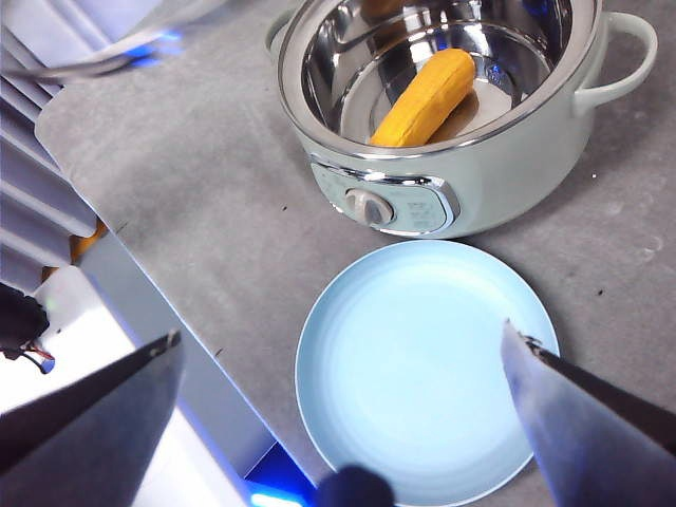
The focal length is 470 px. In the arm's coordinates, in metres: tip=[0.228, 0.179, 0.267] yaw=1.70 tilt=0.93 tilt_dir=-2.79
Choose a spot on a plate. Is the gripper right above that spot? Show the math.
Plate: at (423, 365)
Spot straight below the gripper: (441, 458)
Gap right in the image: about -0.007 m
Gap up in the image: about 0.067 m
Image right, in the arm's axes = (cos(yaw), sin(yaw)) = (cos(1.70), sin(1.70)) = (-0.129, 0.992)
Image up, in the arm's axes = (-sin(yaw), cos(yaw)) = (-0.992, -0.129)
Move = gap right * image right + gap up * image up = -0.007 * (-0.129, 0.992) + 0.067 * (-0.992, -0.129) = (-0.066, -0.016) m
New position = tip + move = (0.228, 0.179) + (-0.066, -0.016) = (0.162, 0.163) m
Length of the move = sqrt((-0.066)^2 + (-0.016)^2) = 0.068 m
Lined up (within 0.02 m)? 0.068 >= 0.02, so no
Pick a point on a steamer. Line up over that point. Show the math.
Steamer: at (444, 117)
Spot straight below the gripper: (441, 458)
Gap right in the image: about 0.033 m
Gap up in the image: about 0.257 m
Image right, in the arm's axes = (cos(yaw), sin(yaw)) = (cos(1.70), sin(1.70)) = (-0.129, 0.992)
Image up, in the arm's axes = (-sin(yaw), cos(yaw)) = (-0.992, -0.129)
Move = gap right * image right + gap up * image up = 0.033 * (-0.129, 0.992) + 0.257 * (-0.992, -0.129) = (-0.259, 0.000) m
New position = tip + move = (0.228, 0.179) + (-0.259, 0.000) = (-0.031, 0.179) m
Length of the move = sqrt((-0.259)^2 + 0.000^2) = 0.259 m
Lined up to begin with (within 0.02 m)? 0.259 >= 0.02, so no
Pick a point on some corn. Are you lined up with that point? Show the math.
Corn: at (425, 98)
Spot straight below the gripper: (441, 458)
Gap right in the image: about 0.021 m (measured parallel to the ground, though from here the point appears left of the landing spot)
Gap up in the image: about 0.254 m
Image right, in the arm's axes = (cos(yaw), sin(yaw)) = (cos(1.70), sin(1.70)) = (-0.129, 0.992)
Image up, in the arm's axes = (-sin(yaw), cos(yaw)) = (-0.992, -0.129)
Move = gap right * image right + gap up * image up = 0.021 * (-0.129, 0.992) + 0.254 * (-0.992, -0.129) = (-0.255, -0.012) m
New position = tip + move = (0.228, 0.179) + (-0.255, -0.012) = (-0.027, 0.167) m
Length of the move = sqrt((-0.255)^2 + (-0.012)^2) = 0.255 m
Lined up (within 0.02 m)? 0.255 >= 0.02, so no
